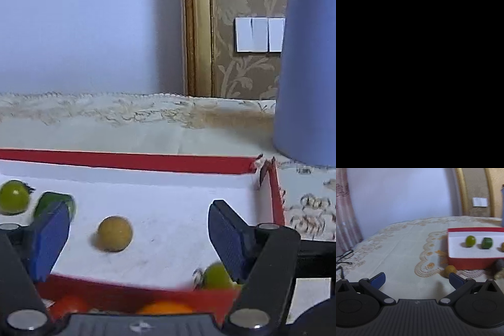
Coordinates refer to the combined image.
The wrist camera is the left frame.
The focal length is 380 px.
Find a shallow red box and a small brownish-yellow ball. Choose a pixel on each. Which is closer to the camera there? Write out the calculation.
Shallow red box: pixel (88, 157), depth: about 41.6 cm
Small brownish-yellow ball: pixel (114, 233), depth: about 29.3 cm
Compare the depths: 29.3 < 41.6
Answer: small brownish-yellow ball
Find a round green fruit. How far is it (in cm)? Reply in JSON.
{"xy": [13, 196], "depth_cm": 34.7}
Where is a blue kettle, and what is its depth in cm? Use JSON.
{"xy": [331, 69], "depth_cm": 39.1}
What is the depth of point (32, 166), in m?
0.432
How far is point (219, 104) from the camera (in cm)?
68.6
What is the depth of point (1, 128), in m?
0.626
